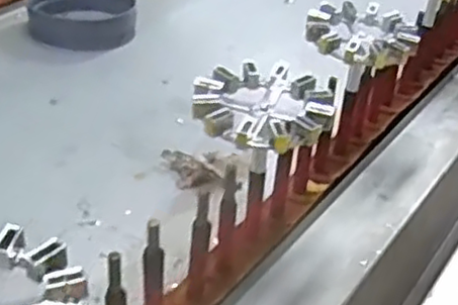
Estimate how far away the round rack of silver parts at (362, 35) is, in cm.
78.8
